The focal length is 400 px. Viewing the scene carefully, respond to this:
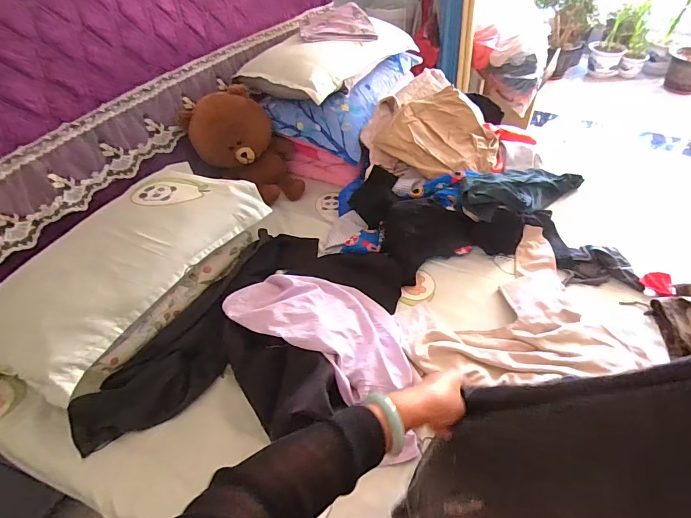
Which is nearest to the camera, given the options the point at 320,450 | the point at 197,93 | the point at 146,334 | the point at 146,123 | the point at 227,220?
the point at 320,450

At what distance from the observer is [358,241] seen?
4.088 feet

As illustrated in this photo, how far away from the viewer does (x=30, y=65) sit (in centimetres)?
114.9

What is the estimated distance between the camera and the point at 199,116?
54.70 inches

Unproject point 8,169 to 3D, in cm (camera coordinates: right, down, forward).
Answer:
(-87.2, -23.3, 112.0)

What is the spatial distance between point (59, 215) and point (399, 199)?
974 mm

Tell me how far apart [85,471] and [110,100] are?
3.338 feet

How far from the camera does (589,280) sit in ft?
3.70

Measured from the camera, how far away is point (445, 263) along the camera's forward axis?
1215 millimetres

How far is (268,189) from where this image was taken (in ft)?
5.00

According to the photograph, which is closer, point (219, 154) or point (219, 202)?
point (219, 202)

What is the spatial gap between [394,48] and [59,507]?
1922 millimetres

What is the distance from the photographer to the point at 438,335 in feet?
3.19

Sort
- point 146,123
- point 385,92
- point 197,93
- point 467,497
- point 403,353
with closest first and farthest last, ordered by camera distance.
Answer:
point 467,497 < point 403,353 < point 146,123 < point 197,93 < point 385,92

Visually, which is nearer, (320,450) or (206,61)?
(320,450)

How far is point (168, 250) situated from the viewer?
1.08 metres

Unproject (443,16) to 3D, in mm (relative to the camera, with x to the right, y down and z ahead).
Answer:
(614, -1497, 2397)

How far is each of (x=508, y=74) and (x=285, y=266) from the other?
6.566 feet

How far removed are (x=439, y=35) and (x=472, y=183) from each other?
5.667 feet

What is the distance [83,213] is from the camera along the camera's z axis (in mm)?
1221

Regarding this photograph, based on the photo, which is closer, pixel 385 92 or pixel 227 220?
pixel 227 220

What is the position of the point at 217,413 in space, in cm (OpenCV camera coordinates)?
(-30.5, 37.5, 99.5)

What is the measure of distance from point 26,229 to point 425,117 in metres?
1.24
